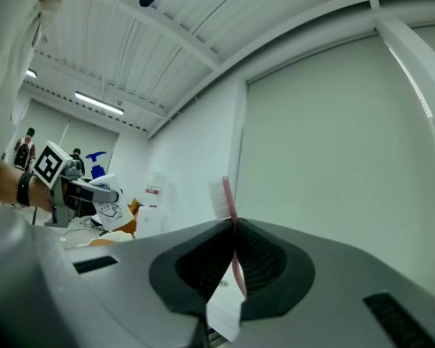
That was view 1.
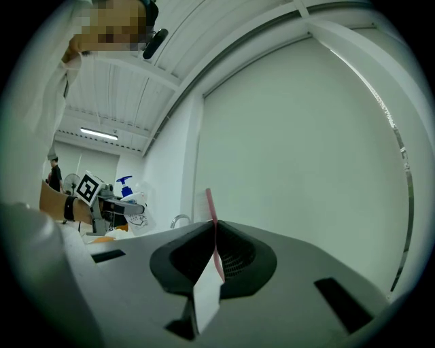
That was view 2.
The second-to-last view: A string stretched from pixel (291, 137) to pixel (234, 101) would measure 0.74 meters.
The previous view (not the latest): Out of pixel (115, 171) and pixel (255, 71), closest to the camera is pixel (255, 71).
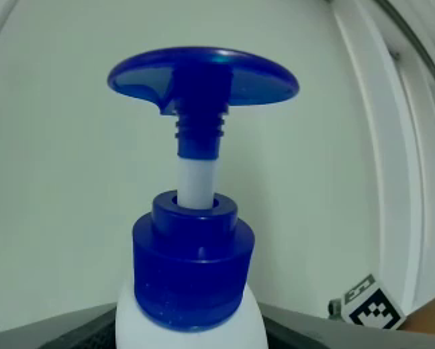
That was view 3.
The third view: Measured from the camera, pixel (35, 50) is 0.37 meters away.
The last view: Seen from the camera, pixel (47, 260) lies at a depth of 0.31 meters.
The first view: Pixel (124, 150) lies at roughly 3.76 meters from the camera.
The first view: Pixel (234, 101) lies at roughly 1.29 meters from the camera.
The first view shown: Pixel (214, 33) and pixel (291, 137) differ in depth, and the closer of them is pixel (291, 137).
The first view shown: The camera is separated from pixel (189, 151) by 1.78 meters.
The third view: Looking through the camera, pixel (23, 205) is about 0.31 meters away.
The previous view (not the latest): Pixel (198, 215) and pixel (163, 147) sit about 1.37 meters from each other.
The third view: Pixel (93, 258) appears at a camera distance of 0.36 meters.
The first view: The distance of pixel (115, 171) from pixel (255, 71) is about 4.34 meters.
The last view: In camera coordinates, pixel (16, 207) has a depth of 0.30 meters.
